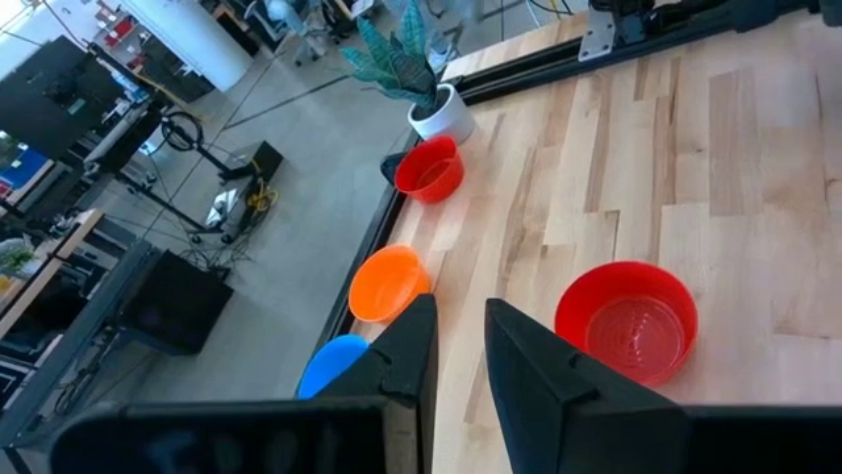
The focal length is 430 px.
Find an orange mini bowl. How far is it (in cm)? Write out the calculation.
Position in the image: (390, 278)
Endpoints: (352, 310), (419, 259)
Apparent span = √((419 - 352)² + (310 - 259)²) = 84 px
True span ≈ 11.6 cm
Distance from the camera = focal length · true span / apparent span = 430 · 11.6 / 84 = 59.4 cm
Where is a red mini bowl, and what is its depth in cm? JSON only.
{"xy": [626, 317], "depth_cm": 41.6}
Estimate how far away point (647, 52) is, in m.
0.608
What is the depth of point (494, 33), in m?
2.868
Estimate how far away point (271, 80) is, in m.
5.181
